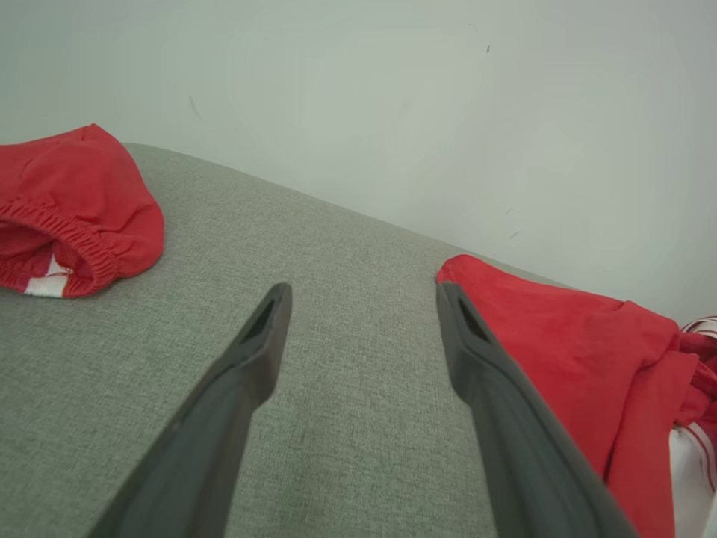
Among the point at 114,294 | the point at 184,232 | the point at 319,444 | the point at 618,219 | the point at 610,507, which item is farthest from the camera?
the point at 618,219

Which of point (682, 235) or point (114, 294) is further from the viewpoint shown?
point (682, 235)

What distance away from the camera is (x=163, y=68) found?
49.6 cm

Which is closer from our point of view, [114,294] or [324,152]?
[114,294]

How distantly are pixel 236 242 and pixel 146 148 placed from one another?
9.31 inches

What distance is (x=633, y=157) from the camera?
54.2 cm

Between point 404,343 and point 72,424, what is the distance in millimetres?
180

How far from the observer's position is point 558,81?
498 millimetres

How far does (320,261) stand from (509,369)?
0.232 m

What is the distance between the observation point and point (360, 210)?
588 mm

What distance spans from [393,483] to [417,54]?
19.92 inches

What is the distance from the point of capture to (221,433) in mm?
66

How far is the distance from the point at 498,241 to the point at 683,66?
34.8 cm

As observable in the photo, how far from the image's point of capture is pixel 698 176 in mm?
551

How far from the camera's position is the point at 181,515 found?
0.176ft

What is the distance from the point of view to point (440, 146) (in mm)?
541

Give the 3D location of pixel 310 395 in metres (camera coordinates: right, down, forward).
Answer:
(-0.026, 0.067, 0.196)

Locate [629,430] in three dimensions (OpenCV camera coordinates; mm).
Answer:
(152, 91, 204)

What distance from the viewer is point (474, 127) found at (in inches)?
20.77

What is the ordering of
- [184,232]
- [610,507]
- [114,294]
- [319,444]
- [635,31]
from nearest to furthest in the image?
[610,507], [319,444], [114,294], [184,232], [635,31]

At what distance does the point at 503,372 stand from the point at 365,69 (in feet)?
1.694

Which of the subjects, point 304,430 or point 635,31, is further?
point 635,31

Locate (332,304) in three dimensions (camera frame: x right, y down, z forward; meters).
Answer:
(-0.019, 0.025, 0.257)
